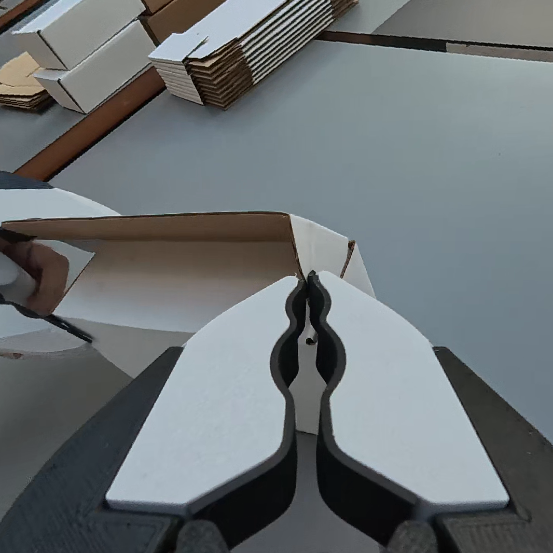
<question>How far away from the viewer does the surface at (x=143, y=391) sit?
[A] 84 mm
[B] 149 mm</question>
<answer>[A] 84 mm</answer>
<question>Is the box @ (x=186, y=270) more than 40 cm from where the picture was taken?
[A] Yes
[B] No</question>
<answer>[B] No</answer>
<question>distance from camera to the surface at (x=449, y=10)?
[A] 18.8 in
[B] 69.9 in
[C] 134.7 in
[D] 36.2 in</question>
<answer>[A] 18.8 in</answer>
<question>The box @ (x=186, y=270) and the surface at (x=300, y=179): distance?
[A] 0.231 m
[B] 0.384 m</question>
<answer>[A] 0.231 m</answer>
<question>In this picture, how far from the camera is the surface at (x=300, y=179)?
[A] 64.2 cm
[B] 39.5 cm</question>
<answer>[B] 39.5 cm</answer>
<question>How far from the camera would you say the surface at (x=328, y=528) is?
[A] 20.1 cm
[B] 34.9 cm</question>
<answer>[A] 20.1 cm</answer>
